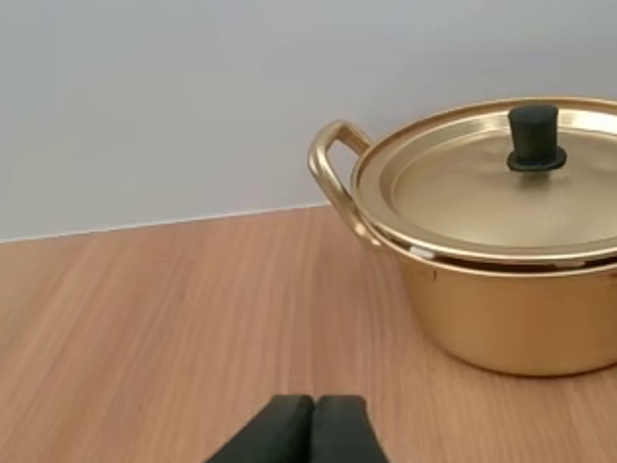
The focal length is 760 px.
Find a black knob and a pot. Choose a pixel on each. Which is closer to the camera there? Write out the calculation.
Black knob: pixel (536, 135), depth: about 33.0 cm
Pot: pixel (542, 308), depth: about 29.8 cm
Depths: 29.8 < 33.0
Closer to the camera: pot
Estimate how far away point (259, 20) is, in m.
0.44
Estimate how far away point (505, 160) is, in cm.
35.1
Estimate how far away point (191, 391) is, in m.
0.35
